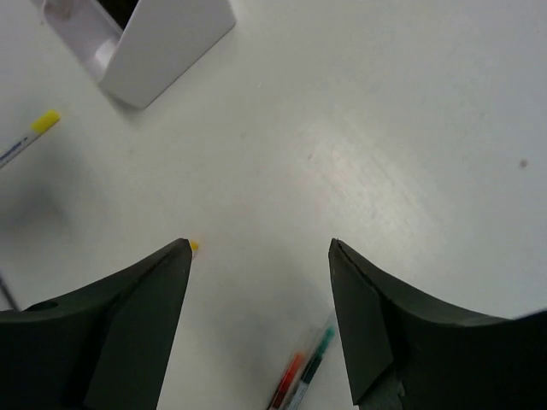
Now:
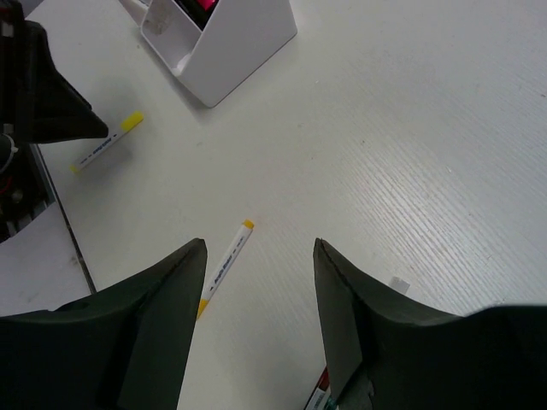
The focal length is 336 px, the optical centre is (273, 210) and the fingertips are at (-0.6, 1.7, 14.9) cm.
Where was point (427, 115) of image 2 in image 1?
[374, 129]
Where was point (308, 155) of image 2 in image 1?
[254, 170]
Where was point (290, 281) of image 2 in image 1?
[242, 302]
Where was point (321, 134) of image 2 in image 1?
[266, 146]
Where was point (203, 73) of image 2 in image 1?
[128, 77]
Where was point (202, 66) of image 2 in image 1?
[126, 70]
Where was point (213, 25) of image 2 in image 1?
[135, 25]
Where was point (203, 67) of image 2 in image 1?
[127, 71]
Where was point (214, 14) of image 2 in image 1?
[135, 13]
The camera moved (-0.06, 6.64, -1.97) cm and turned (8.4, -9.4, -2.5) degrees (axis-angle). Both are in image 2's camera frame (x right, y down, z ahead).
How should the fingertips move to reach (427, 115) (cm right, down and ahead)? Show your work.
In image 1: (374, 129)
Lens distortion: small
Without the rotation = (374, 129) rotated by (-8.4, 9.4, 2.5) degrees = (437, 182)
Disparity in y = 182 − 115 = 67 px
Pixels from centre = 182 − 210 = -28 px
Depth = (focal length × move down − pixels from centre × move ahead) ÷ disparity = (336 × 6.64 − (-28) × (-1.97)) ÷ 67 = (2231.04 − 55.16) ÷ 67 = 2175.88 ÷ 67 = 32.5 cm
Right of the camera ≈ 15.0 cm
Down from the camera ≈ -9.2 cm
Offset = (right, down, depth) − fingertips = (15.0, -9.2, 32.5) − (-0.6, 1.7, 14.9) = (15.6, -10.9, 17.6) cm
Would the fingertips close on that exact spot? no
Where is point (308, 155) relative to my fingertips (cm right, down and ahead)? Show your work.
In image 1: (254, 170)
Lens distortion: small
Without the rotation = (254, 170) rotated by (-8.4, 9.4, 2.5) degrees = (310, 220)
Disparity in y = 220 − 155 = 65 px
Pixels from centre = 220 − 210 = 10 px
Depth = (focal length × move down − pixels from centre × move ahead) ÷ disparity = (336 × 6.64 − 10 × (-1.97)) ÷ 65 = (2231.04 − (-19.7)) ÷ 65 = 2250.74 ÷ 65 = 34.6 cm
Right of the camera = (x − centre x) × depth ÷ focal length = (308 − 273) × 34.6 ÷ 336 = 3.6 cm
Down from the camera = (y − centre y) × depth ÷ focal length = (155 − 210) × 34.6 ÷ 336 = -5.7 cm
Offset = (right, down, depth) − fingertips = (3.6, -5.7, 34.6) − (-0.6, 1.7, 14.9) = (4.2, -7.4, 19.7) cm
Would the fingertips close on that exact spot? no
